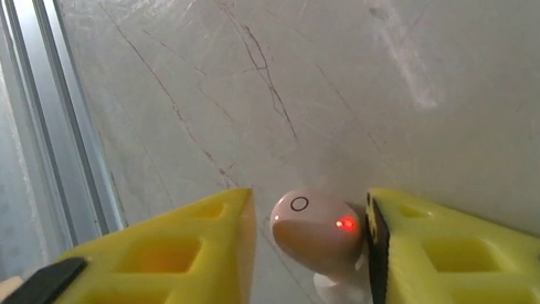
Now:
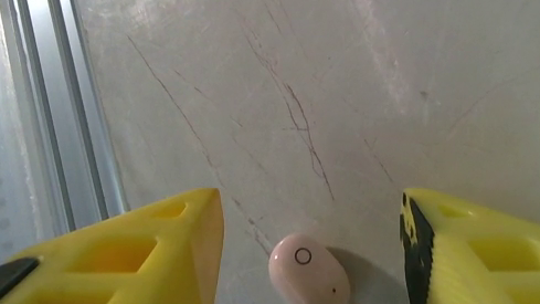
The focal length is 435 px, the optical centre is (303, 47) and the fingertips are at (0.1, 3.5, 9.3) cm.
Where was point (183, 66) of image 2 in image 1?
[150, 24]
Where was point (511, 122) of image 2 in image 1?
[459, 26]
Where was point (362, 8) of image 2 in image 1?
out of view
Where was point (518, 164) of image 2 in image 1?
[469, 70]
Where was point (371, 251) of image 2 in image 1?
[333, 185]
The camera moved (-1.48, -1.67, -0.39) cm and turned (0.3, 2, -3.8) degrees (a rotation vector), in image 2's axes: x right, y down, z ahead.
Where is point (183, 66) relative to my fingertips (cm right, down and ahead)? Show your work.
Match in image 1: (150, 24)
Lens distortion: small
Without the rotation = (150, 24) rotated by (-0.3, -2, 3.8) degrees = (135, 15)
Shift in y = 15 - 66 = -51 px
Pixels from centre = 15 - 47 = -32 px
Depth = (focal length * move down - pixels from centre * move ahead) / shift = (435 * (-1.67) - (-32) * (-0.39)) / (-51) = (-726.45 - 12.48) / (-51) = -738.93 / (-51) = 14.5 cm
Right of the camera = (x - centre x) * depth / focal length = (183 - 303) * 14.5 / 435 = -4.0 cm
Down from the camera = (y - centre y) * depth / focal length = (66 - 47) * 14.5 / 435 = 0.6 cm
From the fingertips = (right, down, depth) - fingertips = (-4.0, 0.6, 14.5) - (0.1, 3.5, 9.3) = (-4.1, -2.9, 5.2) cm
If I closed now, would that point be between the fingertips? no
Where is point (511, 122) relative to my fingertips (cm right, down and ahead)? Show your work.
Match in image 1: (459, 26)
Lens distortion: small
Without the rotation = (459, 26) rotated by (-0.3, -2, 3.8) degrees = (443, 38)
Shift in y = 38 - 122 = -84 px
Pixels from centre = 38 - 47 = -9 px
Depth = (focal length * move down - pixels from centre * move ahead) / shift = (435 * (-1.67) - (-9) * (-0.39)) / (-84) = (-726.45 - 3.51) / (-84) = -729.96 / (-84) = 8.7 cm
Right of the camera = (x - centre x) * depth / focal length = (511 - 303) * 8.7 / 435 = 4.2 cm
Down from the camera = (y - centre y) * depth / focal length = (122 - 47) * 8.7 / 435 = 1.5 cm
From the fingertips = (right, down, depth) - fingertips = (4.2, 1.5, 8.7) - (0.1, 3.5, 9.3) = (4.1, -2.0, -0.6) cm
If I closed now, would that point be between the fingertips? no
